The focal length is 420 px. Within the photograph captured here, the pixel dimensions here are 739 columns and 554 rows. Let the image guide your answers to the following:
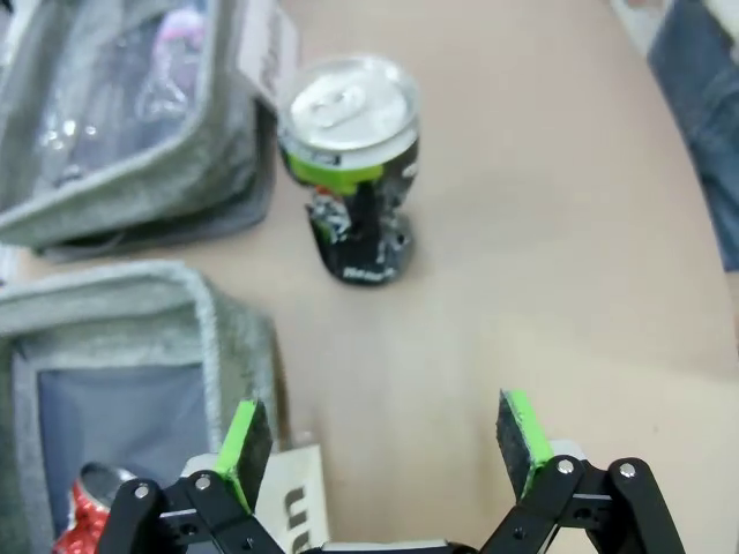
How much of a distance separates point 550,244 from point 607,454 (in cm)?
14.3

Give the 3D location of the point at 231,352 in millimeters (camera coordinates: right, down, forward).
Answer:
(-63, 30, 181)

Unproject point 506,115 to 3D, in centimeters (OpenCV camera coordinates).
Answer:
(10.3, -12.8, 28.9)

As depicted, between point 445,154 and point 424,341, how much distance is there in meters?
0.132

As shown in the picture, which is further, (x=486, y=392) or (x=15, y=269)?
(x=15, y=269)

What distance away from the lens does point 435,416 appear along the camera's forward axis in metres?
0.236

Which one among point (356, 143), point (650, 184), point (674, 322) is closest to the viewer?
point (356, 143)

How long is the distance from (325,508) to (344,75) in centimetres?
22.3

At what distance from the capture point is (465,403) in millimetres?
237

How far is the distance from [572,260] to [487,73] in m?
0.167

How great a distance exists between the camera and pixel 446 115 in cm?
29.2

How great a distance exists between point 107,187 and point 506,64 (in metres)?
0.308

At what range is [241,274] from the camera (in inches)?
10.52

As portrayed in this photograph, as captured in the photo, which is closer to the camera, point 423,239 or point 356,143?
point 356,143

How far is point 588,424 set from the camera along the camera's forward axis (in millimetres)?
227

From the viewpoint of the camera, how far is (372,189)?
0.168m

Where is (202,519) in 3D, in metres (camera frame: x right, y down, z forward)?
(-0.038, 0.053, 0.079)

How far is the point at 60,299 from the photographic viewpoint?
0.184 metres

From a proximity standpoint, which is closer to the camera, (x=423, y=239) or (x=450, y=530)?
(x=450, y=530)

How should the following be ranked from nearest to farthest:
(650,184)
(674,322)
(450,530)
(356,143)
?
(356,143) → (450,530) → (674,322) → (650,184)

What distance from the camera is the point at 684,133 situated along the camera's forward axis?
28.4 centimetres

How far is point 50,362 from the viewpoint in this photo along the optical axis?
240 millimetres

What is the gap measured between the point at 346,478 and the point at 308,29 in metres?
0.361
